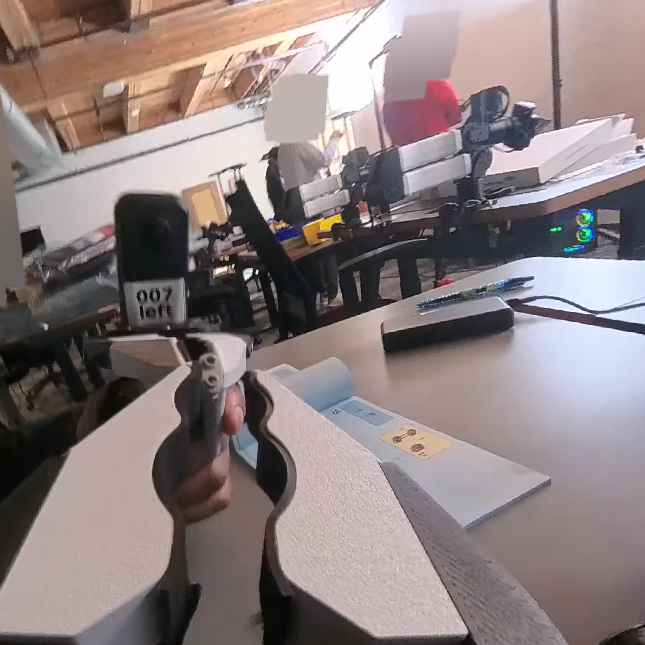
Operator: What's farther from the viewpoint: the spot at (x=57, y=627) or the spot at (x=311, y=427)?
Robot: the spot at (x=311, y=427)
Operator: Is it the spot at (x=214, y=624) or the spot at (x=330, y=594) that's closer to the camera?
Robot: the spot at (x=330, y=594)
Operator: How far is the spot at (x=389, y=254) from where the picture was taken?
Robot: approx. 1392 mm
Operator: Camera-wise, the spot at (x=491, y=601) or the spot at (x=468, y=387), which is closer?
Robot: the spot at (x=491, y=601)
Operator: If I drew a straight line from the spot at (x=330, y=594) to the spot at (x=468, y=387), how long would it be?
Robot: approx. 380 mm
